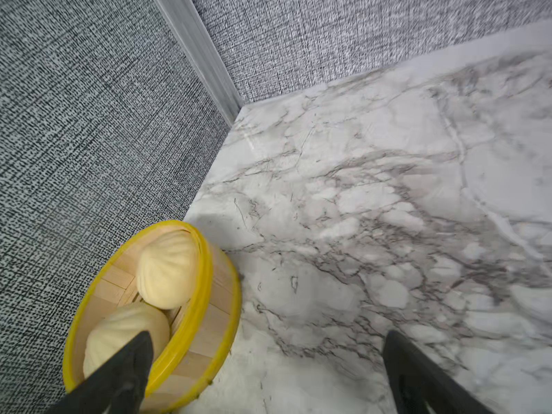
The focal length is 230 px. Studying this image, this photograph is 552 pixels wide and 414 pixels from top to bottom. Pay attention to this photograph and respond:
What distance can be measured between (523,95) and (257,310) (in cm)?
32.3

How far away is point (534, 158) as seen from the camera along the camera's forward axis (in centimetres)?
20.5

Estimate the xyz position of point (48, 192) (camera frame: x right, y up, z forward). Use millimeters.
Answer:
(-287, 17, 274)

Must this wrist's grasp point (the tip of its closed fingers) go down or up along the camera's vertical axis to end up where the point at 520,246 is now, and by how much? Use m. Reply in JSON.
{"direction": "up", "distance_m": 0.026}

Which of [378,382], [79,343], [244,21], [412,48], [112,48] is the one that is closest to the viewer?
[378,382]

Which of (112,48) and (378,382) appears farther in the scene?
(112,48)

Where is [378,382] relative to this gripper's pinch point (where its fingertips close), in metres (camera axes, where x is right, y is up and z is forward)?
(0.075, -0.059, 0.066)

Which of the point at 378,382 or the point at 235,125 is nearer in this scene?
the point at 378,382

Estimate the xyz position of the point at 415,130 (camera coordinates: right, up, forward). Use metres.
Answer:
(0.153, 0.079, 0.267)

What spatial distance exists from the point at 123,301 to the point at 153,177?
20.6 centimetres

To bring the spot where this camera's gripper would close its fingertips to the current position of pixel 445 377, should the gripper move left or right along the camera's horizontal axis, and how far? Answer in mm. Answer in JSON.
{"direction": "right", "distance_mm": 57}

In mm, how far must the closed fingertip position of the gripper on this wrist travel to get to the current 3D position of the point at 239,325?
136

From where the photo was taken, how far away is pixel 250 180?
13.01 inches

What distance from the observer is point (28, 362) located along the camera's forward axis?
24.7 cm

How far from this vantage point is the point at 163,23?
413 millimetres

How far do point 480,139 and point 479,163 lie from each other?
0.091 feet

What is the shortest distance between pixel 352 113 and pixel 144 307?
1.075 ft

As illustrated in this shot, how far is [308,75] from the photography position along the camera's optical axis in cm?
43.7

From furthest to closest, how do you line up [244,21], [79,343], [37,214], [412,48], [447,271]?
[244,21], [412,48], [37,214], [79,343], [447,271]

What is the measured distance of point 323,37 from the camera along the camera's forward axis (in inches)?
16.30

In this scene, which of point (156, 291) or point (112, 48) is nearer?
point (156, 291)

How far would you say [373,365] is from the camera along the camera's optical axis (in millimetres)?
166

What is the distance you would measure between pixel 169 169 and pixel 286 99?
0.244 meters

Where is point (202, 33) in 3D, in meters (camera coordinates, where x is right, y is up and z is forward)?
(-0.145, 0.318, 0.450)

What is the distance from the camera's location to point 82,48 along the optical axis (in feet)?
1.016

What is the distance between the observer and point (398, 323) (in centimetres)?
17.5

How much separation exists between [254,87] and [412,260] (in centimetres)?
45.0
